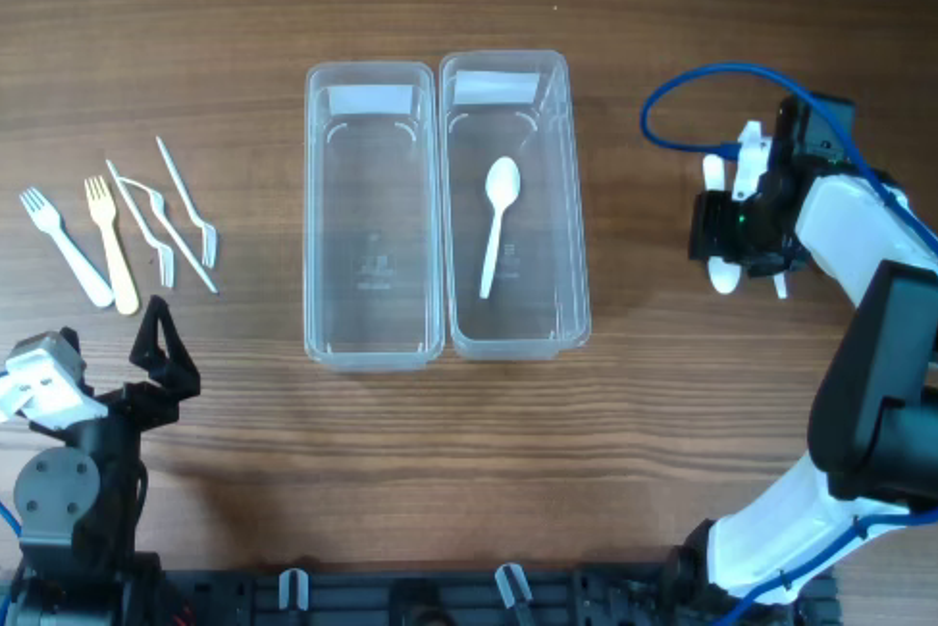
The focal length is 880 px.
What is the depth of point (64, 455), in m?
0.592
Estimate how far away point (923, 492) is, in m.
0.493
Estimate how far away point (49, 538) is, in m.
0.564
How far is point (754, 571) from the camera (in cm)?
63.8
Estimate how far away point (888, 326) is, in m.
0.479
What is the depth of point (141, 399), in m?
0.676
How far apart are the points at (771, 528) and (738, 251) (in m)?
0.325
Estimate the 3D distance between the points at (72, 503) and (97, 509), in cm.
2.0
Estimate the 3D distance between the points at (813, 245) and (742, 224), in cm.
17.2
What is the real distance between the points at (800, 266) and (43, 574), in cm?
71.9
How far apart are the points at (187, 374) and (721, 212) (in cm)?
52.8
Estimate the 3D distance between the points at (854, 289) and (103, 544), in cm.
54.0
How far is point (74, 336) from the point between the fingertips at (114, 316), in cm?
4.8
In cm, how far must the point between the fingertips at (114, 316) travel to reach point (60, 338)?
5.0
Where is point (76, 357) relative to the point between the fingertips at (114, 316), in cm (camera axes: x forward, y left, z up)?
1.2, 3.7, -3.6
